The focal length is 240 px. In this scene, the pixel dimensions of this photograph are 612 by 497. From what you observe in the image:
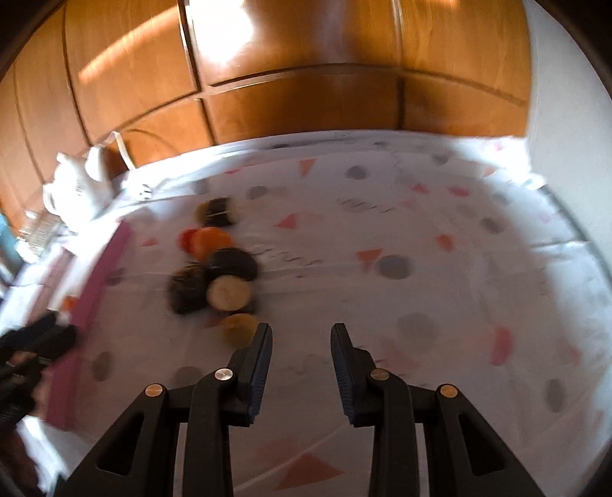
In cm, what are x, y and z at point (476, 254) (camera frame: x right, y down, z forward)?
(17.7, -1.3, 18.8)

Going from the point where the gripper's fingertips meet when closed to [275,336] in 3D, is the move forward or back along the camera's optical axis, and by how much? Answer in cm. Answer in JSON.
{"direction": "forward", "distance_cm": 3.3}

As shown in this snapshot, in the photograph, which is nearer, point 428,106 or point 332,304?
point 332,304

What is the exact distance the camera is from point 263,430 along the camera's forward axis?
0.375 feet

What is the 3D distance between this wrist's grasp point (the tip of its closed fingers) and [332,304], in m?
0.053

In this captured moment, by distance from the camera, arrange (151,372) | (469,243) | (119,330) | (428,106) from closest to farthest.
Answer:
(151,372), (119,330), (469,243), (428,106)

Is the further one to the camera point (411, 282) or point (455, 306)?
point (411, 282)

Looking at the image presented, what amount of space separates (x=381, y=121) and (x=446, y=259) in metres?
0.344

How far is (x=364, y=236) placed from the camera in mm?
225

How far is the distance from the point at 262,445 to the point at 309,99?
1.624ft

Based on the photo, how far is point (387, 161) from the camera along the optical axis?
0.299m

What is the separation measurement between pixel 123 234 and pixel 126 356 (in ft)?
0.663

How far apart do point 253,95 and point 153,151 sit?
0.886 feet

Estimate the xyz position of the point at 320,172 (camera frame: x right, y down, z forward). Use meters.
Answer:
(0.028, -0.132, 0.309)

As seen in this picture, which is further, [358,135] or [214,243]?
[358,135]

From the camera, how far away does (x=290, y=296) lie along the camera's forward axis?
186 millimetres

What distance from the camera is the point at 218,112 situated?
38.1cm

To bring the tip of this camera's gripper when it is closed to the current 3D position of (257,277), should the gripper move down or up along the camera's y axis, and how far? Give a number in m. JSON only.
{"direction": "up", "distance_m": 0.027}

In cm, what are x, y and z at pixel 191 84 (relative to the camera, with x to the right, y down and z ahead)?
(-21.9, -36.4, 32.5)

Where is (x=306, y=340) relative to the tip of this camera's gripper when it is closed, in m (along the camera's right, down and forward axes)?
(0.003, 0.014, 0.028)

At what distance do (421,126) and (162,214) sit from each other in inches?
20.02

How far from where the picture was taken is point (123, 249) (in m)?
0.259

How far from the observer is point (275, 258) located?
218mm

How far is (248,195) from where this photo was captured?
0.303 meters

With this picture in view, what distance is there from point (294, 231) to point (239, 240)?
0.060 metres

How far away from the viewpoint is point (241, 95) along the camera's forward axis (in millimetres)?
357

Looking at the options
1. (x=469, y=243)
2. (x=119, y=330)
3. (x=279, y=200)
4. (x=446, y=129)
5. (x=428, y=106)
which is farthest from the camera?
(x=446, y=129)
